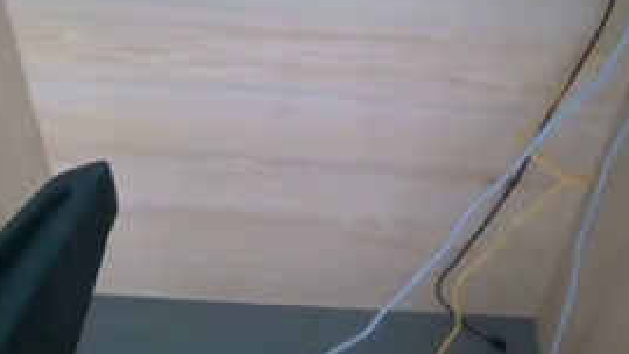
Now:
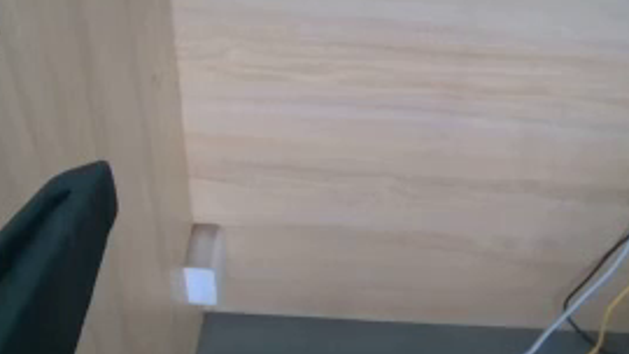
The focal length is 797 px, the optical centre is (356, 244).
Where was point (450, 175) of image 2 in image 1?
[303, 155]
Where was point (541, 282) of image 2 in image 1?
[414, 265]
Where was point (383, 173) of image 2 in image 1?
[236, 153]
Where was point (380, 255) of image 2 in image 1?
[250, 235]
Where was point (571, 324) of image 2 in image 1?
[445, 307]
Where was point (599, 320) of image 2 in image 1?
[478, 304]
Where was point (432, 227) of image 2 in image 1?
[295, 207]
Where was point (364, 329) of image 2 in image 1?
[244, 310]
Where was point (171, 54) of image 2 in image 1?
out of view
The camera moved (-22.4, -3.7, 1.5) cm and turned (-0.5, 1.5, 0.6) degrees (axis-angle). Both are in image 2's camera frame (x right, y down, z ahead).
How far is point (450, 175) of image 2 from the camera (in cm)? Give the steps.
Match in image 1: (303, 155)
Lens distortion: small
With the camera's turn undone = (303, 155) rotated by (0.5, -1.5, -0.6) degrees = (281, 148)
Disparity in x = 281 - 450 = -169 px
Pixels from centre = 281 - 356 = -75 px
Depth = (focal length * move right - pixels from centre * move ahead) / disparity = (797 * (-22.4) - (-75) * 1.5) / (-169) = (-17852.8 - (-112.5)) / (-169) = -17740.3 / (-169) = 105.0 cm
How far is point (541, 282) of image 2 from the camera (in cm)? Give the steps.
Match in image 1: (414, 265)
Lens distortion: small
With the camera's turn undone = (414, 265) rotated by (0.5, -1.5, -0.6) degrees = (393, 258)
Disparity in x = 393 - 541 = -148 px
Pixels from centre = 393 - 356 = 37 px
Depth = (focal length * move right - pixels from centre * move ahead) / disparity = (797 * (-22.4) - 37 * 1.5) / (-148) = (-17852.8 - 55.5) / (-148) = -17908.3 / (-148) = 121.0 cm
